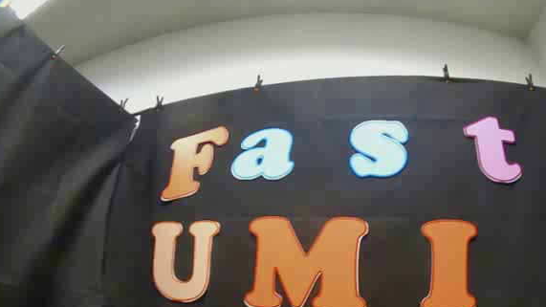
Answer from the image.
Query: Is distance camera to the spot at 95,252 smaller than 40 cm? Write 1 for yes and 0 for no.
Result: 0
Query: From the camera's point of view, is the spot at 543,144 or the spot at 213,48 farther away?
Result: the spot at 213,48
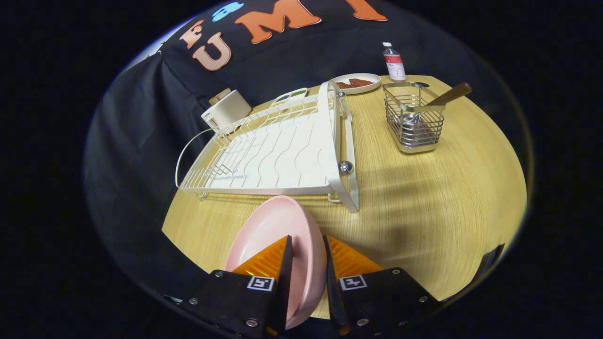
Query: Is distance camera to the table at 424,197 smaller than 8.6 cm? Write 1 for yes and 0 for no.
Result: 0
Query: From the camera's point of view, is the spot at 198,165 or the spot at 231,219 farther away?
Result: the spot at 198,165
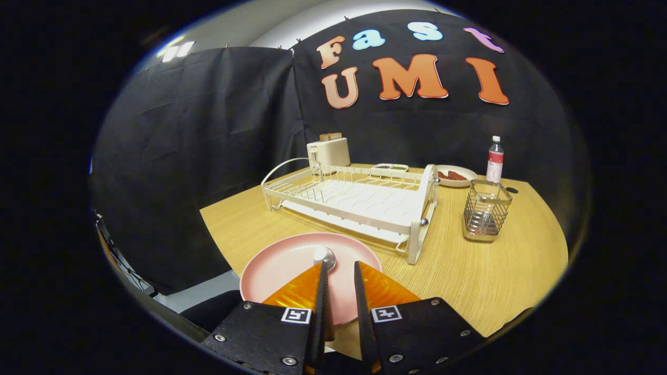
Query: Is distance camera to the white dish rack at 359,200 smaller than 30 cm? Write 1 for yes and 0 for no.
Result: 0
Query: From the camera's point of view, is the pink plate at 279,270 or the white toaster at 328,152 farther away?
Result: the white toaster
